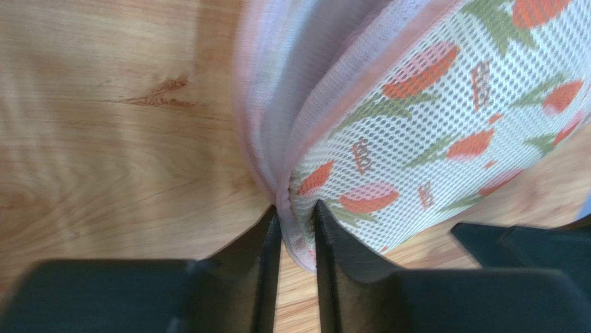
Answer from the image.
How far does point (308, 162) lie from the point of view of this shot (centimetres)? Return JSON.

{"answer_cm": 12.1}

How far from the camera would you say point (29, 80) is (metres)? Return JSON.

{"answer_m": 0.095}

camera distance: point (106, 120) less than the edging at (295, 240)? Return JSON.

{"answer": true}

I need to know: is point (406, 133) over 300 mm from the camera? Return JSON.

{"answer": false}

